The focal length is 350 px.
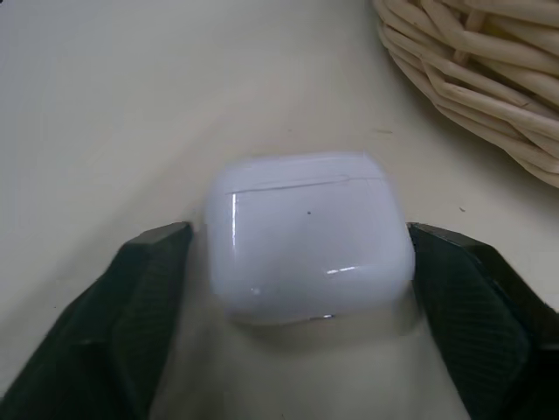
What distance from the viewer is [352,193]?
0.085 metres

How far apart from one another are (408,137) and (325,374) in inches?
3.31

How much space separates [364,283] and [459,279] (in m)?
0.019

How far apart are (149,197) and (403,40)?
0.098m

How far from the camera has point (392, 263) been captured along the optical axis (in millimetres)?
78

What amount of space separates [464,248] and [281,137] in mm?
73

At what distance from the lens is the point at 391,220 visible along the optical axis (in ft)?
0.272

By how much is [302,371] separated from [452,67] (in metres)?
0.094

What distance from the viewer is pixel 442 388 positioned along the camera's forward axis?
8.2 centimetres

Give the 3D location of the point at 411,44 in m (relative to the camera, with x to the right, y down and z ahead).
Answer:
(0.045, -0.054, 0.112)

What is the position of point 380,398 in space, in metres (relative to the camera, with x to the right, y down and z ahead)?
(0.025, 0.045, 0.081)

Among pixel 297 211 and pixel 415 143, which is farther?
pixel 415 143

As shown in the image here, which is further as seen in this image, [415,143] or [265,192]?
[415,143]

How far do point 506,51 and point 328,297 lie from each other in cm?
7.7

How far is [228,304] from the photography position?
0.082 meters

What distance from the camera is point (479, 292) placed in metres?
0.066

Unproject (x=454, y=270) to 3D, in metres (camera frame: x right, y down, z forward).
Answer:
(0.039, 0.013, 0.073)

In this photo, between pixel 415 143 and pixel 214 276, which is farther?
pixel 415 143

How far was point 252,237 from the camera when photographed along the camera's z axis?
7.9cm

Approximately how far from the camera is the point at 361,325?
0.296ft

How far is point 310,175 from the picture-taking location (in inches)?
3.42
